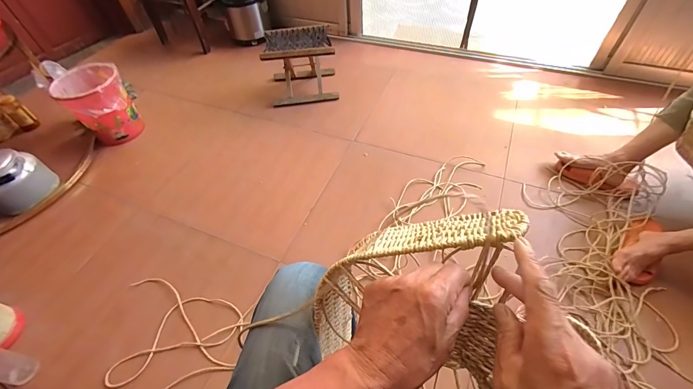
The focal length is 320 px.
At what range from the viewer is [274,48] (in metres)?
1.34

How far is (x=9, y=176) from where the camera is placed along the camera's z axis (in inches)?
41.52

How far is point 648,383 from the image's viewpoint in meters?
0.72

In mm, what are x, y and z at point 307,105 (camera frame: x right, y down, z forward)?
(-179, -412, 1463)

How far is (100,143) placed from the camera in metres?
1.31

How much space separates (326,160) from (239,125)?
0.46 metres

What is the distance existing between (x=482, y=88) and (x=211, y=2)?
1534 mm

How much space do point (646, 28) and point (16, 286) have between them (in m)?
2.44

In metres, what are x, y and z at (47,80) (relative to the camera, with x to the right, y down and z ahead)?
(-1.191, -0.455, 1.268)

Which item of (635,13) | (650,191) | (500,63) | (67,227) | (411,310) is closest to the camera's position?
(411,310)

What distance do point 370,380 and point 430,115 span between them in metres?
1.25

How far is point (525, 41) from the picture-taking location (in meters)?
1.70

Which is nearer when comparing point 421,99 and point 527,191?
point 527,191

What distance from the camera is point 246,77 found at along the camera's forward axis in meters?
1.65

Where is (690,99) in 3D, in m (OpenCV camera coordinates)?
(0.974, -0.269, 0.901)

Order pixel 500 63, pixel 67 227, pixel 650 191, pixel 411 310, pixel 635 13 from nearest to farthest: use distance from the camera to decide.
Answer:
pixel 411 310 < pixel 650 191 < pixel 67 227 < pixel 635 13 < pixel 500 63

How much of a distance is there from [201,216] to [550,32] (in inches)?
71.88

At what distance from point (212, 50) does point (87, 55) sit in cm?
67.8

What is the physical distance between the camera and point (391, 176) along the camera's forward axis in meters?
1.26

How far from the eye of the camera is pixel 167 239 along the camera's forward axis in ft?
3.50

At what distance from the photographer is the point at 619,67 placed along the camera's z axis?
1.36 metres

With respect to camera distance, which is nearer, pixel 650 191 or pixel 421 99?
pixel 650 191

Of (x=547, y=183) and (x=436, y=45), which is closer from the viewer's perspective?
(x=547, y=183)
